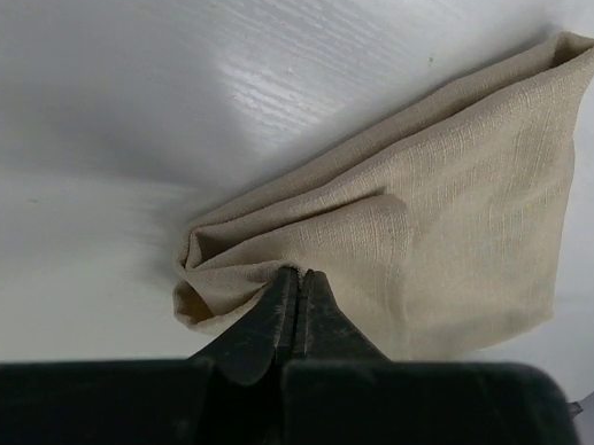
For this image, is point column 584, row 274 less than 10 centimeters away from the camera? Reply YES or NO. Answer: NO
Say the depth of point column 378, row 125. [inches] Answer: ~6.4 inches
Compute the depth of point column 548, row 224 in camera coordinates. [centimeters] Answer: ~23.4 centimeters
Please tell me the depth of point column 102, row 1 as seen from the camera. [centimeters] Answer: ~10.8 centimeters
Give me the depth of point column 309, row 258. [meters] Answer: ~0.178 meters
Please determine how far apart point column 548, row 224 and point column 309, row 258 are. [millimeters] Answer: ~142 millimeters
